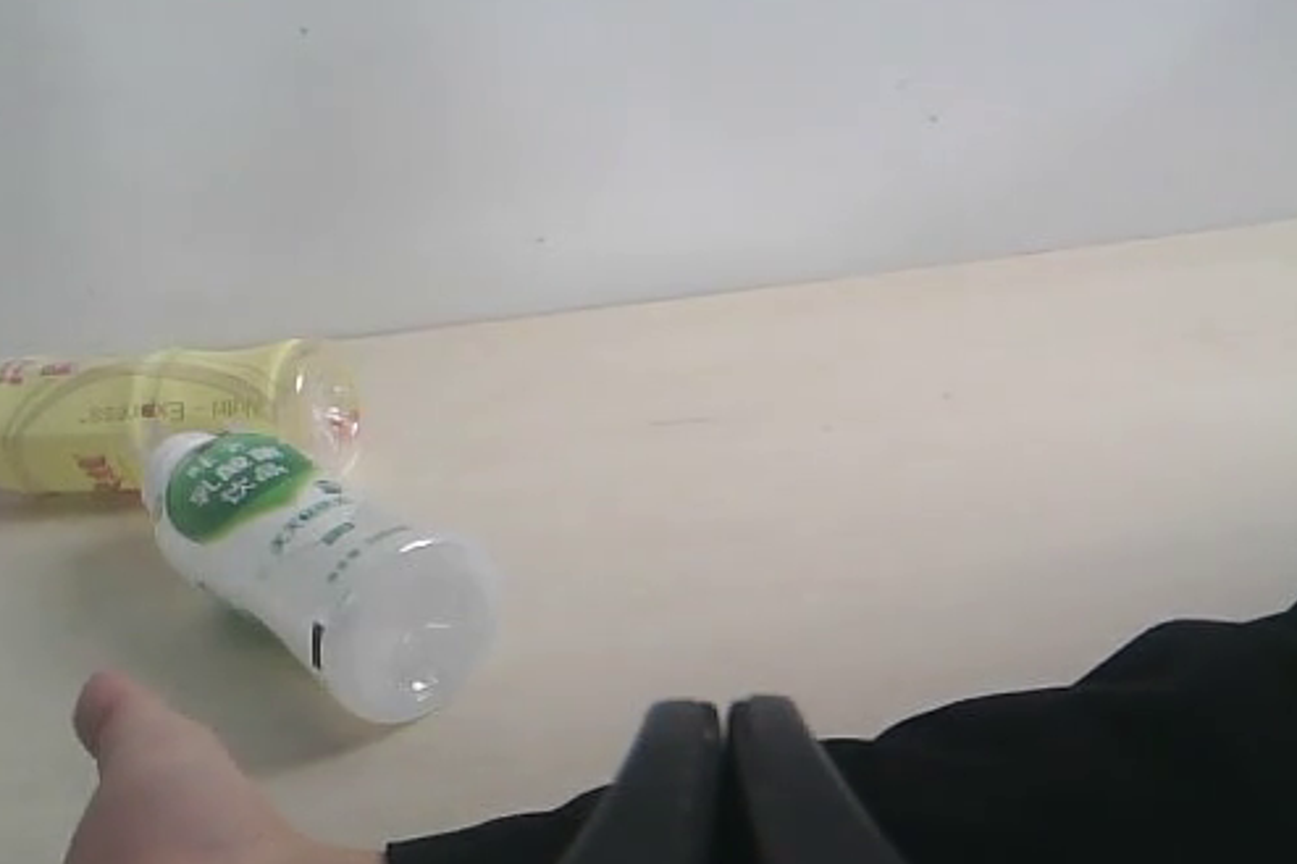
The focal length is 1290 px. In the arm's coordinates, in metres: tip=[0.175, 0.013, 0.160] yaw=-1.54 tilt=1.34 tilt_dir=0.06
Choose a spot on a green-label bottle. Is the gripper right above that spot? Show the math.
Green-label bottle: pixel (321, 568)
Going straight down, the gripper lands: below the image
Offset right in the image ≈ -0.134 m
Offset up in the image ≈ 0.222 m
Image right, in the arm's axes = (cos(yaw), sin(yaw)) = (cos(-1.54), sin(-1.54)) = (0.031, -1.000)
Image up, in the arm's axes = (-sin(yaw), cos(yaw)) = (1.000, 0.031)
Move = offset right × image right + offset up × image up = -0.134 × (0.031, -1.000) + 0.222 × (1.000, 0.031) = (0.218, 0.141) m
Target = tip + move = (0.175, 0.013) + (0.218, 0.141) = (0.393, 0.154) m
Distance to move = √(0.218² + 0.141²) = 0.260 m
Lined up (within 0.02 m)? 0.260 ≥ 0.02, so no
